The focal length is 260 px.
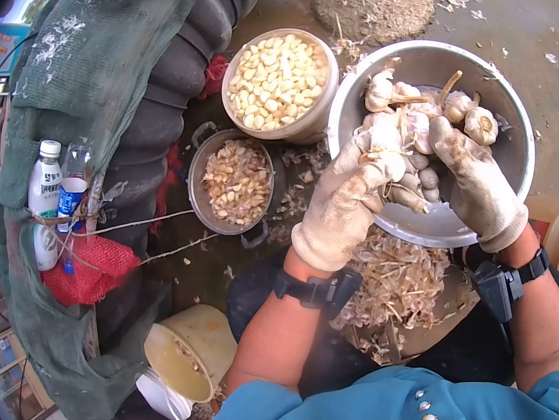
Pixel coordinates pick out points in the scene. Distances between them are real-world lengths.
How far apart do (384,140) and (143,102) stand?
434 millimetres

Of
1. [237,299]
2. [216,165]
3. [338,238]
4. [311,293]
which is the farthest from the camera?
[216,165]

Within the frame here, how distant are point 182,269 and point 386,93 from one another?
0.941m

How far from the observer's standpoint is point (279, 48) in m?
0.497

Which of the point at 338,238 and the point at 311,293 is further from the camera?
the point at 311,293

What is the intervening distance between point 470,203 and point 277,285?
0.214 m

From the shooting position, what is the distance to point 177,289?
987 mm

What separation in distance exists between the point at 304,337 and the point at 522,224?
26.4 centimetres

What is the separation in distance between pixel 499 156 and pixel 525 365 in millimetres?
326

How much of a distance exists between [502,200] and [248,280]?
12.62 inches

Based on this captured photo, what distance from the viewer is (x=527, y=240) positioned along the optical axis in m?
0.154

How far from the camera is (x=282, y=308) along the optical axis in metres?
0.264

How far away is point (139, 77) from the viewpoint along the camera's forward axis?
30.8 centimetres

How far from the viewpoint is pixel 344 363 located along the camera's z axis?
352mm

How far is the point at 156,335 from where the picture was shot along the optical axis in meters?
0.815

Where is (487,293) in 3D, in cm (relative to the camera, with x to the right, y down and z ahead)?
(19.3, 7.8, 17.1)

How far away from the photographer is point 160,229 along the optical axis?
0.987 meters

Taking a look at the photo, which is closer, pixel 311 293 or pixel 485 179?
pixel 485 179

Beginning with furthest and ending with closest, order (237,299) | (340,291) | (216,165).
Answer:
1. (216,165)
2. (237,299)
3. (340,291)

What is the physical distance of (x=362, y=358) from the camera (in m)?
0.369

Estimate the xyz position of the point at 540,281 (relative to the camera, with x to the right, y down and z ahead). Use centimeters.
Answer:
(25.8, 7.0, 14.5)

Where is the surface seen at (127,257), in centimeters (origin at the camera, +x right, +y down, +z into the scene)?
(-26.9, 7.5, 38.3)

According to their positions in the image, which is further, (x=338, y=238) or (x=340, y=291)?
(x=340, y=291)
